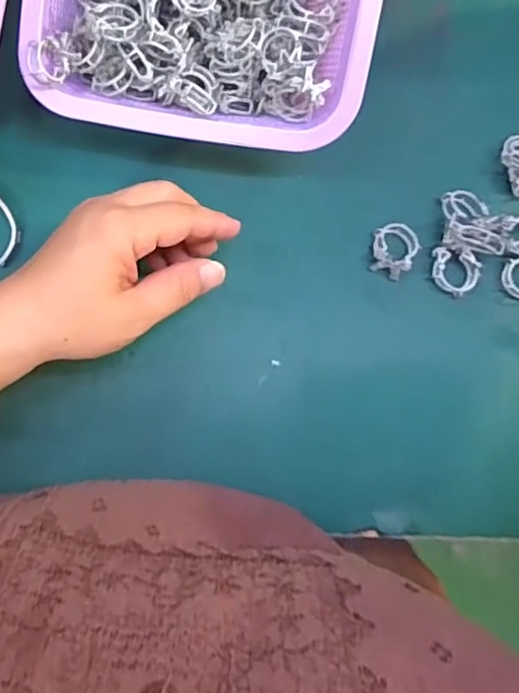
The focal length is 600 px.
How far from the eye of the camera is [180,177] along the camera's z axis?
0.362m

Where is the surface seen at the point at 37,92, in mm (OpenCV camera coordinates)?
(-124, -142, 294)

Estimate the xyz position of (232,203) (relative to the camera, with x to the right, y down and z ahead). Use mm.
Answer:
(-18, -94, 369)

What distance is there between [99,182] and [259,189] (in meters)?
0.102

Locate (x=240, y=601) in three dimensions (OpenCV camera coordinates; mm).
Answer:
(-11, 86, 248)

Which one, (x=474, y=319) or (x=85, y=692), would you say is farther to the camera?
(x=474, y=319)

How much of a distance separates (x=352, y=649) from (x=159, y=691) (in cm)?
6.5

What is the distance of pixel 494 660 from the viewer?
0.253 meters

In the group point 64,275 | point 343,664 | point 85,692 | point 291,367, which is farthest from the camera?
point 291,367

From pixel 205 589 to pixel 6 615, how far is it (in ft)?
0.233

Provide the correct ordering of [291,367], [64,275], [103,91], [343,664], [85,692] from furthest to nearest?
[291,367], [103,91], [64,275], [343,664], [85,692]

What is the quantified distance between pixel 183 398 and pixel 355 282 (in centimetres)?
12.4

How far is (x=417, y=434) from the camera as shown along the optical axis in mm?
374

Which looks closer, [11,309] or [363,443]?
[11,309]

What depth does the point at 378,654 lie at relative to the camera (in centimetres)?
23.7

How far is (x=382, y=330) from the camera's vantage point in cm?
37.6

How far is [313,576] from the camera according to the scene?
0.871 feet

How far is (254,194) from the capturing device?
373 mm

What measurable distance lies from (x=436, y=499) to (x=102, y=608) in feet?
0.667

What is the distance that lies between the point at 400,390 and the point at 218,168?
16.9 centimetres

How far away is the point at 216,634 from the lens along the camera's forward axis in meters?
0.238

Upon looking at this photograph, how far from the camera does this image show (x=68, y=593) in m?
0.234

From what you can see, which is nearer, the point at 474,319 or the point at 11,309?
the point at 11,309
